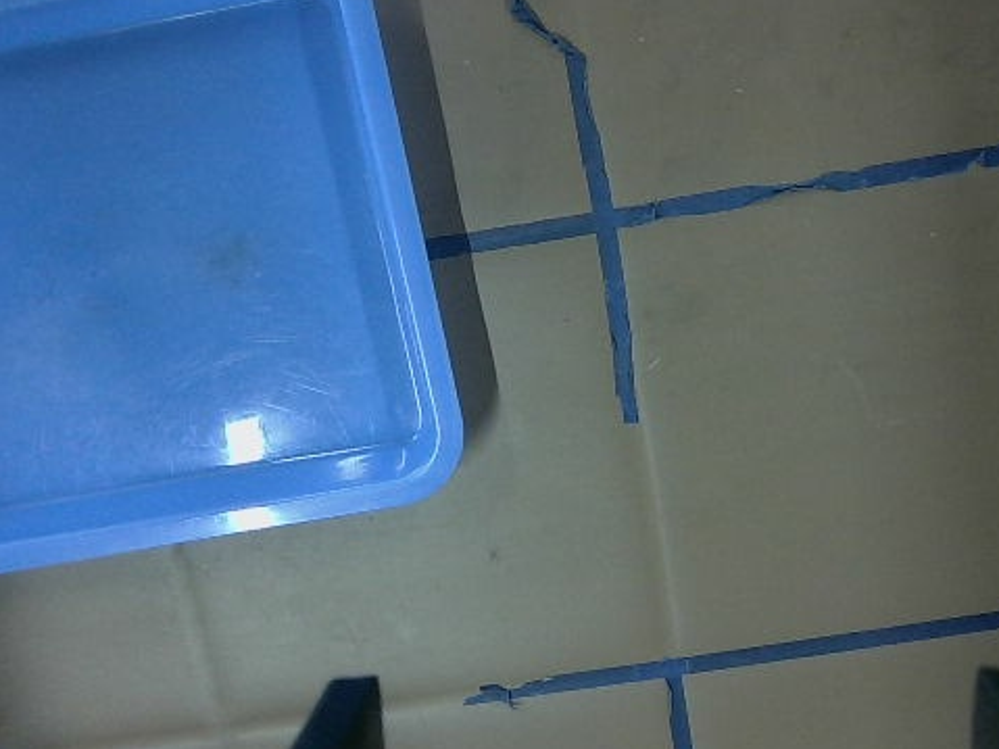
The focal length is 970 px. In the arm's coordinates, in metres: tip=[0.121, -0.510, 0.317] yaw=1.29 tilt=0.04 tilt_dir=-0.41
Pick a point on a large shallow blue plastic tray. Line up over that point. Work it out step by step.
Large shallow blue plastic tray: at (186, 334)
Going straight down, the gripper lands at: (629, 362)
Error right in the picture ≈ -0.216 m
Error up in the picture ≈ 0.020 m
Picture right, in the arm's axes = (cos(yaw), sin(yaw)) = (cos(1.29), sin(1.29)) = (0.277, 0.961)
Picture up, in the arm's axes = (-sin(yaw), cos(yaw)) = (-0.961, 0.277)
Move = error right · picture right + error up · picture up = -0.216 · (0.277, 0.961) + 0.020 · (-0.961, 0.277) = (-0.079, -0.202) m
Target = tip + move = (0.121, -0.510) + (-0.079, -0.202) = (0.042, -0.712) m
Distance to move = √((-0.079)² + (-0.202)²) = 0.217 m
Already lined up (within 0.02 m)? 0.217 ≥ 0.02, so no
